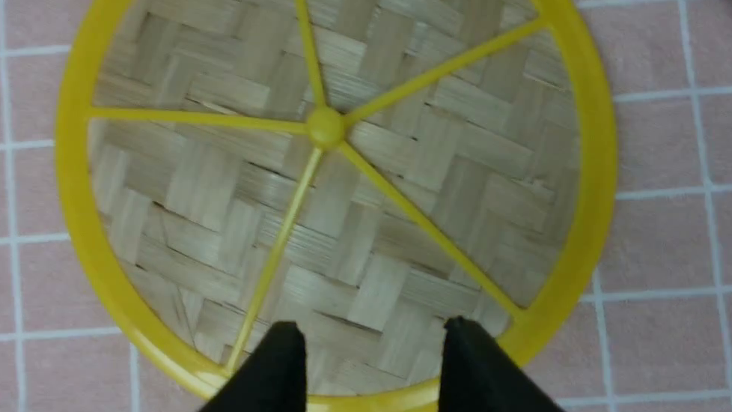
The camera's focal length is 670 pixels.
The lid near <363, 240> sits 25.5 centimeters from the camera.
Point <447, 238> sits 25.6 centimeters from the camera.
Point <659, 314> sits 26.6 centimeters from the camera.
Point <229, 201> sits 26.0 centimeters from the camera.
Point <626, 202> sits 26.8 centimeters from the camera.
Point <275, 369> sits 9.5 centimeters from the camera.
